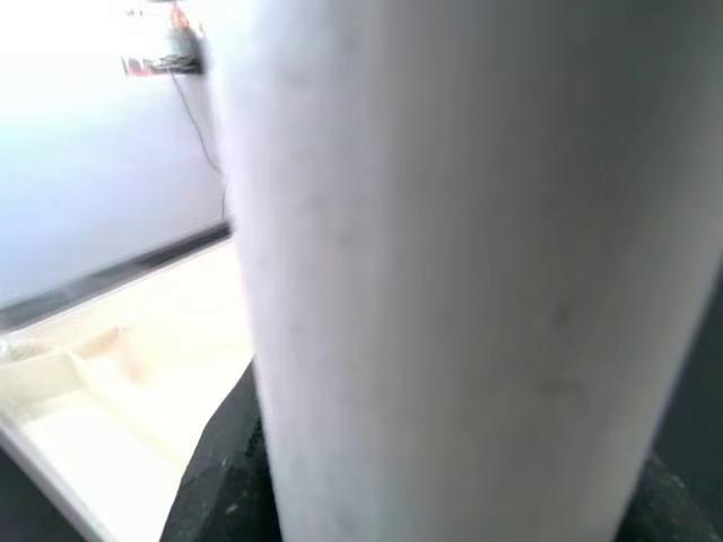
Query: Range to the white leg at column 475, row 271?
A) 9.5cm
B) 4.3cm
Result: B) 4.3cm
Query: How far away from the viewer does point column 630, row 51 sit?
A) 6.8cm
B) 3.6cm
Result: B) 3.6cm
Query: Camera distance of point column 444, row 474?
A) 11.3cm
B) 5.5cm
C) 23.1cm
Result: B) 5.5cm
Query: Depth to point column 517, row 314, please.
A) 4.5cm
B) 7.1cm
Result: A) 4.5cm
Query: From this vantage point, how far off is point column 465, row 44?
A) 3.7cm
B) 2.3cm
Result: A) 3.7cm
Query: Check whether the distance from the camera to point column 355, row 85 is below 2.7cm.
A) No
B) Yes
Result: A) No
